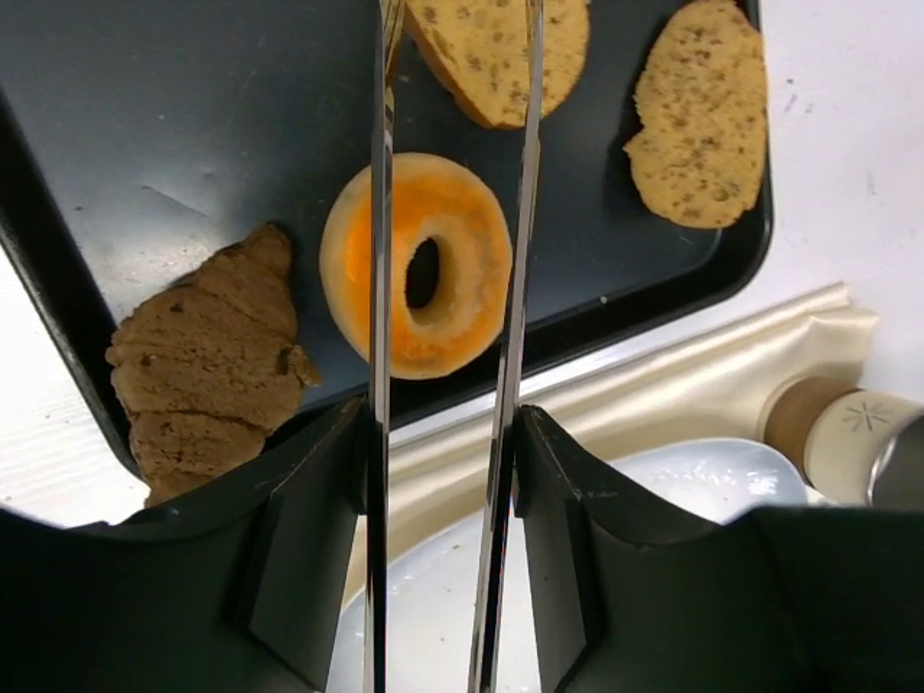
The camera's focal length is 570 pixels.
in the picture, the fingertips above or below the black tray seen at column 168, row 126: below
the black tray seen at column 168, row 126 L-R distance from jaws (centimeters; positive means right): -11
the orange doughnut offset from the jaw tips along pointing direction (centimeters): 11
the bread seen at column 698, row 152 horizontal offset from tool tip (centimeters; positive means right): 12
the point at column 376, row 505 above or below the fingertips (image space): below
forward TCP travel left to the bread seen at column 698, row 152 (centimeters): 17
